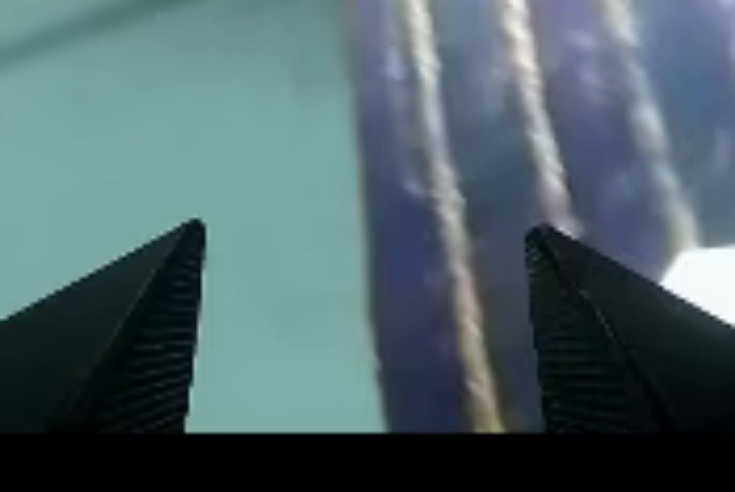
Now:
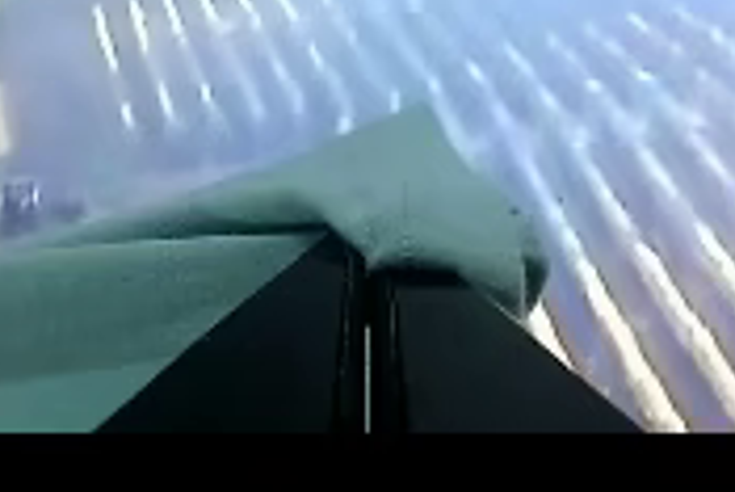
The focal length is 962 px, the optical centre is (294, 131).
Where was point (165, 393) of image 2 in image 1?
on the gripper
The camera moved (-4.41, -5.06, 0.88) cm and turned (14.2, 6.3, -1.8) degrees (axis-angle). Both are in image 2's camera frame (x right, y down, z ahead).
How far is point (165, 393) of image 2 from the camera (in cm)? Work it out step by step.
Match in image 1: it moves with the camera, so can't triangulate
Estimated depth ≈ 11.0 cm
